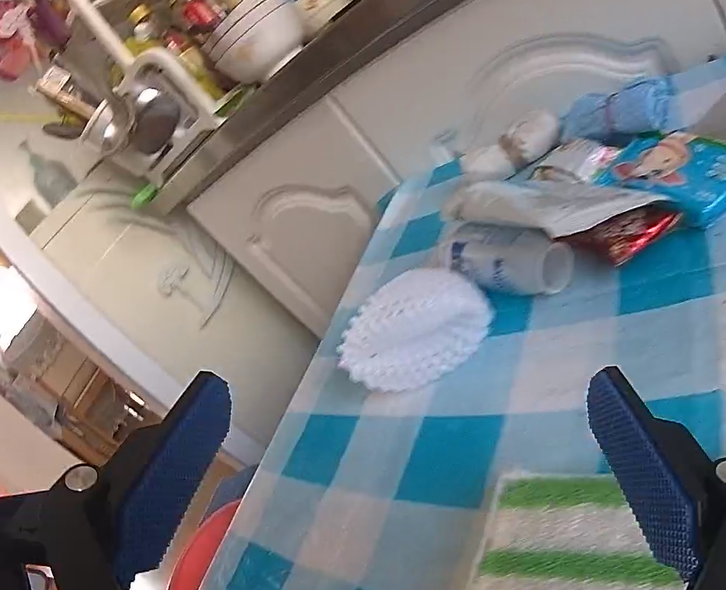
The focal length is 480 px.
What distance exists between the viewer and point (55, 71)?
0.56 meters

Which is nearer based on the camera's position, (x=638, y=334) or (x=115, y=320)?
(x=638, y=334)

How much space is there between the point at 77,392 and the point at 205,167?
7.331 ft

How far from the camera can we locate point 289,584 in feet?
0.83

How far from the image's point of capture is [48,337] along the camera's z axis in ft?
7.04

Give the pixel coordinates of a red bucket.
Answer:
[197,569]

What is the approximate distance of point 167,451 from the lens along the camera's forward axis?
87mm

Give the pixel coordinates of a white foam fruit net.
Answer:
(414, 329)

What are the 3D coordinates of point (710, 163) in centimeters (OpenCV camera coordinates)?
(20.9, -7.6, 22.6)

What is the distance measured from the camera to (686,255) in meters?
0.22

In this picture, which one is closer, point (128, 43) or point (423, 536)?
point (423, 536)

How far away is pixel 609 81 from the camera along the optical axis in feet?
1.23

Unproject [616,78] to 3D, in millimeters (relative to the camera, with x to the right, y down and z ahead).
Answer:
(235, -200, 368)

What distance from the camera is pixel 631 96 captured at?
0.936 feet

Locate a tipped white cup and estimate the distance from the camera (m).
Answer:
(506, 260), 0.272 m

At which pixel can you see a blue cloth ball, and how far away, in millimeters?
[624,109], 293 millimeters

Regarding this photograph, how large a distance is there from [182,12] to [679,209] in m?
0.76

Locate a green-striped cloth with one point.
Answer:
(596, 577)

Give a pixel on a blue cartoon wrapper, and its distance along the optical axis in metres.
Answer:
[681,169], 0.241 metres

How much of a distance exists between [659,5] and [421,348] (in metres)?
0.35

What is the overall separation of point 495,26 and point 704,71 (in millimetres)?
201

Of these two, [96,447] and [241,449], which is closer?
[241,449]

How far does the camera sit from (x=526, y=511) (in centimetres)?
17.1
